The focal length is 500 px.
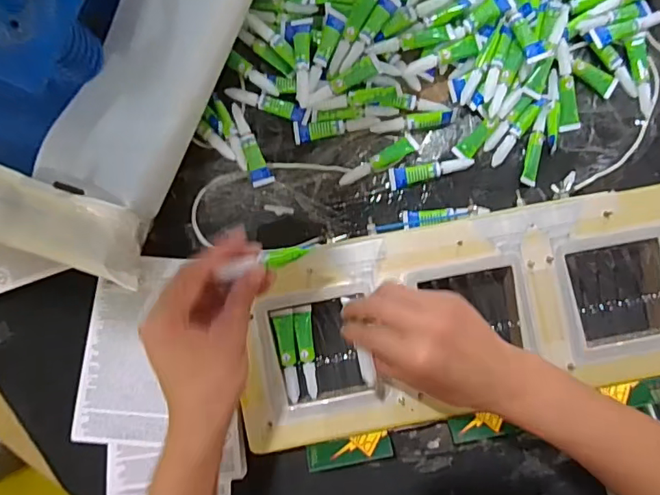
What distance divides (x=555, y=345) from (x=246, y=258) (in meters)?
0.279

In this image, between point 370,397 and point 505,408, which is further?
point 370,397

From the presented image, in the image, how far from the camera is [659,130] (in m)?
0.471

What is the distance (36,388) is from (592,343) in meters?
0.523

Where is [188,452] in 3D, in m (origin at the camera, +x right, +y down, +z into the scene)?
(-0.092, 0.134, 0.326)

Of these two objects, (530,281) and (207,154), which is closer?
(530,281)

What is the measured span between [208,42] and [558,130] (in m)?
0.331

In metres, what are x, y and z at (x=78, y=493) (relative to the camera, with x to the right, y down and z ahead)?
(-0.238, 0.234, 0.481)

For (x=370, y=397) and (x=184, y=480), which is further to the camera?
(x=370, y=397)

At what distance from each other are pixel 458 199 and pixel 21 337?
0.439 meters

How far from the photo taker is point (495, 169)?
480 mm

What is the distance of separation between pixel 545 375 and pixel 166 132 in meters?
0.355

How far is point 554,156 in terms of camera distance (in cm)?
47.7

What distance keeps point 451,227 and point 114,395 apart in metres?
0.339

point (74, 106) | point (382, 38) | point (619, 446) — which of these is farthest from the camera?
point (382, 38)

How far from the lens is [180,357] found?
0.330m

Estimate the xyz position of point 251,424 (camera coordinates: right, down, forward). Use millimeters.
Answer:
(-68, 155, 435)

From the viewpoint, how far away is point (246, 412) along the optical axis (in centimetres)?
43.7

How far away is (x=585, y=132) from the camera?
47.9 cm

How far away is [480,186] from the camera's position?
1.573 feet

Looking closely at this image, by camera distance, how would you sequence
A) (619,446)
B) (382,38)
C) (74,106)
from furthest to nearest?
(382,38) > (74,106) > (619,446)

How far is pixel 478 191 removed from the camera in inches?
18.84

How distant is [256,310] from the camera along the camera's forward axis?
0.445 m
